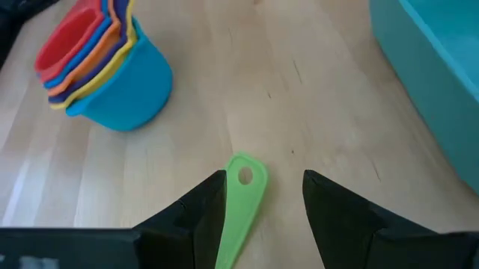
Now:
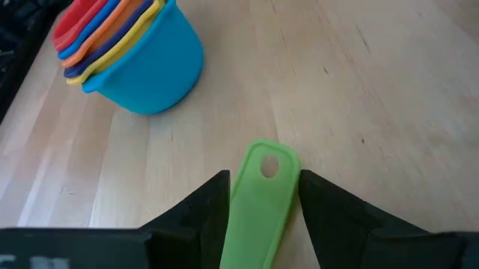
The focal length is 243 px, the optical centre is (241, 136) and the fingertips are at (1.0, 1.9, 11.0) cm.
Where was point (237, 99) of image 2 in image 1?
[200, 117]
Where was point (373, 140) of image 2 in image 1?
[299, 151]
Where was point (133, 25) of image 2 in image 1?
[111, 60]
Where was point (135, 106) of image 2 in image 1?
[113, 124]
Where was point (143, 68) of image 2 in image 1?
[119, 94]
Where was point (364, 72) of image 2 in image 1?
[296, 98]
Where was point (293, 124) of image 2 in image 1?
[244, 139]
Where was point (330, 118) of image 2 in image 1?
[271, 134]
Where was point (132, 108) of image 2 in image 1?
[111, 126]
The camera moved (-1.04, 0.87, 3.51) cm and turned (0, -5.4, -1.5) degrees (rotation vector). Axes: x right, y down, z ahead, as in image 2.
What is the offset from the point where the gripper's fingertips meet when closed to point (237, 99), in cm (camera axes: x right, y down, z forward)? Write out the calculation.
Same point in image 1: (200, 117)
Lens distortion: small
Without the rotation = (200, 117) rotated by (0, 5.4, 1.5) degrees = (224, 116)
Parallax in y = 116 - 99 = 17 px
Pixels from centre = 116 - 136 = -20 px
Depth = (focal length * move down - pixels from centre * move ahead) / parallax = (243 * 0.87 - (-20) * 3.51) / 17 = (211.41 - (-70.2)) / 17 = 281.61 / 17 = 16.6 cm
Right of the camera = (x - centre x) * depth / focal length = (237 - 241) * 16.6 / 243 = -0.3 cm
Down from the camera = (y - centre y) * depth / focal length = (99 - 136) * 16.6 / 243 = -2.5 cm
From the fingertips = (right, down, depth) - fingertips = (-0.3, -2.5, 16.6) - (1.0, 1.9, 11.0) = (-1.3, -4.4, 5.6) cm
Is that point where the fingertips would close? no
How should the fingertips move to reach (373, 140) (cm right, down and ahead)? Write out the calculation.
Same point in image 1: (299, 151)
Lens distortion: small
Without the rotation = (299, 151) rotated by (0, 5.4, 1.5) degrees = (323, 153)
Parallax in x = 323 - 373 = -50 px
Pixels from centre = 323 - 241 = 82 px
Depth = (focal length * move right - pixels from centre * move ahead) / parallax = (243 * (-1.04) - 82 * 3.51) / (-50) = (-252.72 - 287.82) / (-50) = -540.54 / (-50) = 10.8 cm
Right of the camera = (x - centre x) * depth / focal length = (373 - 241) * 10.8 / 243 = 5.9 cm
Down from the camera = (y - centre y) * depth / focal length = (140 - 136) * 10.8 / 243 = 0.2 cm
From the fingertips = (right, down, depth) - fingertips = (5.9, 0.2, 10.8) - (1.0, 1.9, 11.0) = (4.9, -1.7, -0.2) cm
Is that point where the fingertips would close? maybe
